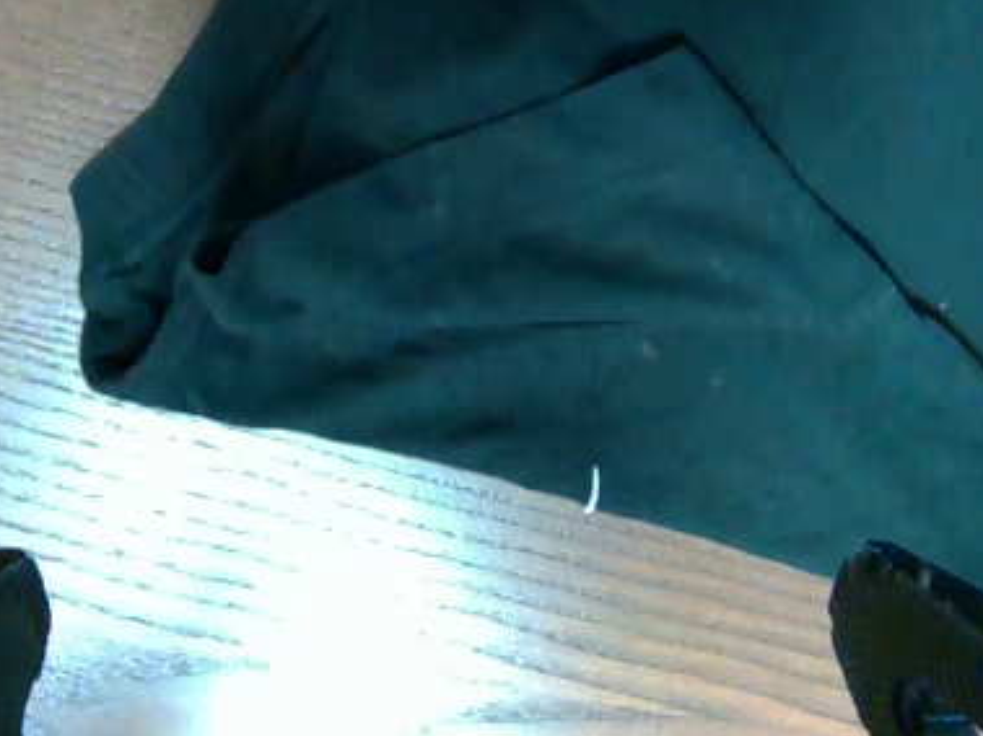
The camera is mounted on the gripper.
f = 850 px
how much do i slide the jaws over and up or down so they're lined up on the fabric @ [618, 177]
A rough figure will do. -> Right by 4 cm and up by 1 cm.
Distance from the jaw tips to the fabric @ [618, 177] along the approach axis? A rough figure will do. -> 13 cm.
